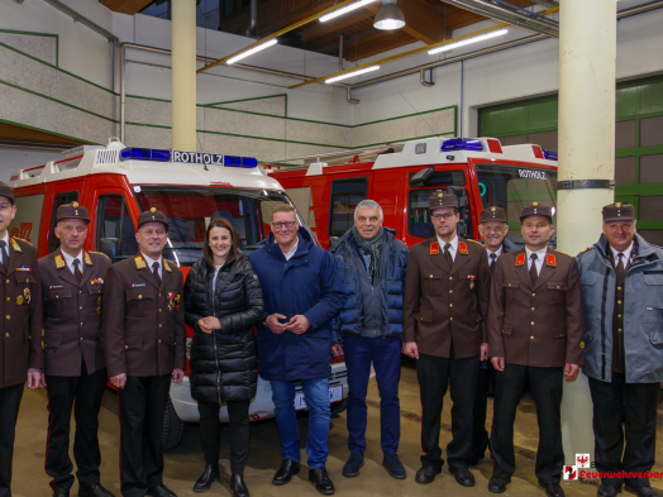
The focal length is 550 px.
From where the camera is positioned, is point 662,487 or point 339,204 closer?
point 662,487

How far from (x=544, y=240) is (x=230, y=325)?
2091mm

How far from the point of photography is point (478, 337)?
3.78 meters

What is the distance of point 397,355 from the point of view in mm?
3937

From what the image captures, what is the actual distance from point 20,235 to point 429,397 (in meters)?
4.98

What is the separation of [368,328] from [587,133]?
6.79ft

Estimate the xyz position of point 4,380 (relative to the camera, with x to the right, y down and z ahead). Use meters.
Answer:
(-1.77, 0.71, 2.95)

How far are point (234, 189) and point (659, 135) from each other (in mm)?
8792

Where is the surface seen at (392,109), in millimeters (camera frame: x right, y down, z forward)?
(1702, -3873, 15500)

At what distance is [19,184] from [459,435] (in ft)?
18.8

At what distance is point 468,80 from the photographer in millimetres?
13496

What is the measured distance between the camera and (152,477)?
3.46m

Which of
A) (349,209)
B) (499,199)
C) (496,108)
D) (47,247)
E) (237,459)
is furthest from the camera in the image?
(496,108)

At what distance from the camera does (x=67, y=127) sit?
34.4 ft

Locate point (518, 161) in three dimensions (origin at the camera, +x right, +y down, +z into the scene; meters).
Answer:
(2.29, -1.07, 6.90)

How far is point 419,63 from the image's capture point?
1457 centimetres

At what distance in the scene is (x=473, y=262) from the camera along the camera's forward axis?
12.5 feet

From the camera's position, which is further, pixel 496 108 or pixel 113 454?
pixel 496 108

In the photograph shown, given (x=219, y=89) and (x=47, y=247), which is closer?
(x=47, y=247)

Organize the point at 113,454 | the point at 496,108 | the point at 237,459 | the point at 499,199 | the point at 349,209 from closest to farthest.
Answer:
the point at 237,459
the point at 113,454
the point at 499,199
the point at 349,209
the point at 496,108

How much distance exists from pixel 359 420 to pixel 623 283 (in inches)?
76.8

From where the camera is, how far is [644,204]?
10.6m

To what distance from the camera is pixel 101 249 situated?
13.7 ft
